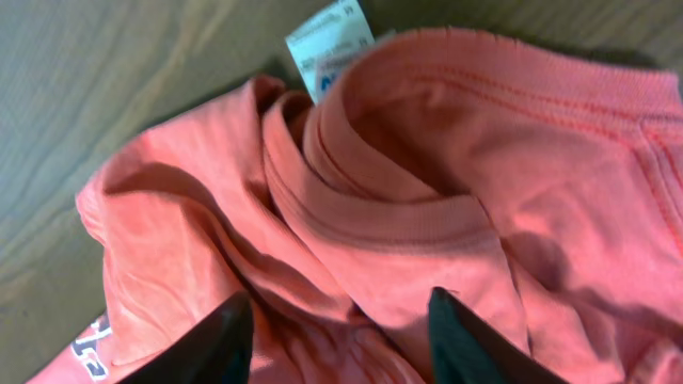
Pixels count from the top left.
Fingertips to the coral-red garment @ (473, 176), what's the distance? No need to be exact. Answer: Roughly 8 cm.
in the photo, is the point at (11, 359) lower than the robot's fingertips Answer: Yes.
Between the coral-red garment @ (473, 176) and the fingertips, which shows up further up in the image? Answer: The coral-red garment @ (473, 176).
